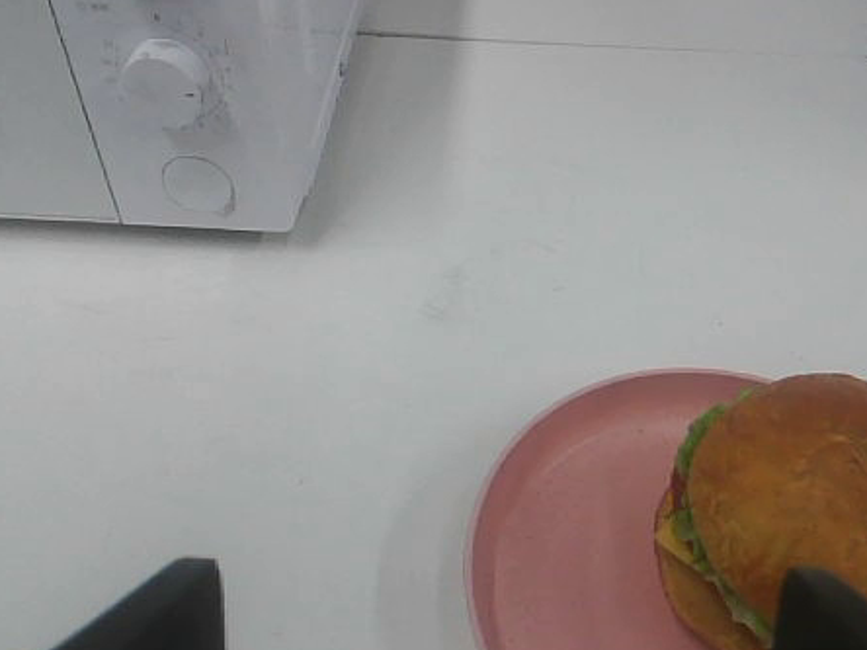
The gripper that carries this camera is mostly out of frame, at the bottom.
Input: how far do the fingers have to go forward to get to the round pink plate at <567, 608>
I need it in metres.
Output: roughly 0.228 m
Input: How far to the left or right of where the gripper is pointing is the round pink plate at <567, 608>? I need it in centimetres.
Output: 2.9 cm right
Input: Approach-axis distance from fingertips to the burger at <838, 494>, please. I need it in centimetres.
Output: roughly 17.6 cm
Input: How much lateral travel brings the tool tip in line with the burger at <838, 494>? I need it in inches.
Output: 4.3 in right
